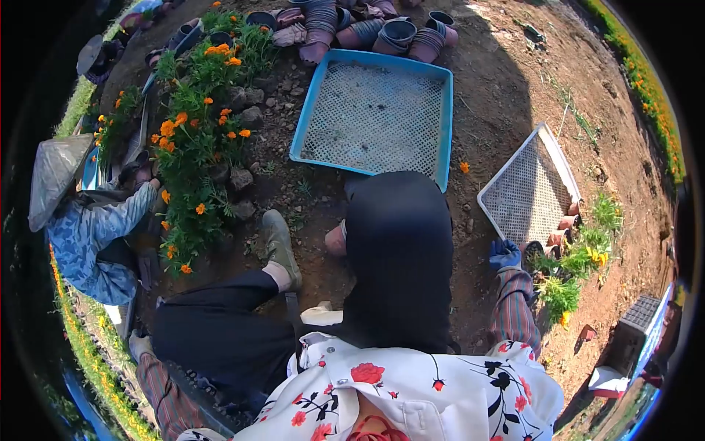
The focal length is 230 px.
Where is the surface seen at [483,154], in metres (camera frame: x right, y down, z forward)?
(0.421, -0.246, 0.581)

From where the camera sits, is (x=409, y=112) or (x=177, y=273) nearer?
(x=177, y=273)

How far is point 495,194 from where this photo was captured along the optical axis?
54.6 cm

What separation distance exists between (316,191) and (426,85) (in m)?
0.487

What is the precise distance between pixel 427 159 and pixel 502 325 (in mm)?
471

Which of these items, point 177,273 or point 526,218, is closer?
point 177,273

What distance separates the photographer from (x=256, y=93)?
1.627 feet

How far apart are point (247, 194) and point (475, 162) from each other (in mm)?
698

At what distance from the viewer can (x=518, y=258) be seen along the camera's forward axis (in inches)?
17.90

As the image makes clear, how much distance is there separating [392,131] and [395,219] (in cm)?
47.8

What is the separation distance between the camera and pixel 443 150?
0.553 meters

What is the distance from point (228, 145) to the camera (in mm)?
514

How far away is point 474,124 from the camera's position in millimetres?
564

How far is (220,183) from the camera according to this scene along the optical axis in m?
0.569

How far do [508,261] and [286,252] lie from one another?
1.950ft

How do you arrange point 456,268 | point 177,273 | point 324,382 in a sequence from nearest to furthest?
point 324,382
point 177,273
point 456,268

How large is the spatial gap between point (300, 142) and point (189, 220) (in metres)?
0.364

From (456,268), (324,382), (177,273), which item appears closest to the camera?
(324,382)

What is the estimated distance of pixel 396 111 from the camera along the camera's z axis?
58.4 cm

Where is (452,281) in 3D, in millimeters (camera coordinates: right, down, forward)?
(314, 146, 619)

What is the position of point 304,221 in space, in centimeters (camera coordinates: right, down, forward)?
(-13.0, -3.5, 65.0)

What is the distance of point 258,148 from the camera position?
1.868 feet

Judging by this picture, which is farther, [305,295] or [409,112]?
[305,295]
